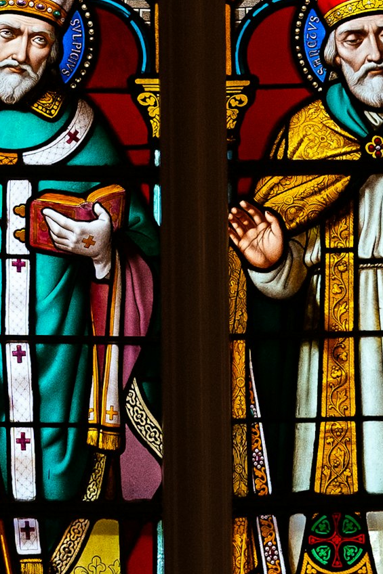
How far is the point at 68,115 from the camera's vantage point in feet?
33.2

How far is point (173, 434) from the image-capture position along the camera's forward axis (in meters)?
9.27

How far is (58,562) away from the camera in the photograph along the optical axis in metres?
9.50

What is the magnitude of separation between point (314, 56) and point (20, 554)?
157 centimetres

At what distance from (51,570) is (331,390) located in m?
0.82

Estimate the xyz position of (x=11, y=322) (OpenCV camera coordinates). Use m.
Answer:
(-0.43, 0.09, 9.82)

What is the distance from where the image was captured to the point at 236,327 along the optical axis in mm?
9828

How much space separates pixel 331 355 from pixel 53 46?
110cm

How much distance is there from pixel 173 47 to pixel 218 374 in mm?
919

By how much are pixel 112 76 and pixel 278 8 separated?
468 millimetres

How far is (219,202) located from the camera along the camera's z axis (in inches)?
377

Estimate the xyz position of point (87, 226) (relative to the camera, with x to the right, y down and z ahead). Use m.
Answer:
(-0.26, -0.15, 9.96)

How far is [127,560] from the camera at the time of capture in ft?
31.2

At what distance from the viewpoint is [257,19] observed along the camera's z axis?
10.3m

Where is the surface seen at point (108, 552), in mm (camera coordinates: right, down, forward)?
(-193, 621, 9531)

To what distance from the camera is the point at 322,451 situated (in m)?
9.67

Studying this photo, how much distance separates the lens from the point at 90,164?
397 inches

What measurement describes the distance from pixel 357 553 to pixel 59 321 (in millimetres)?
933
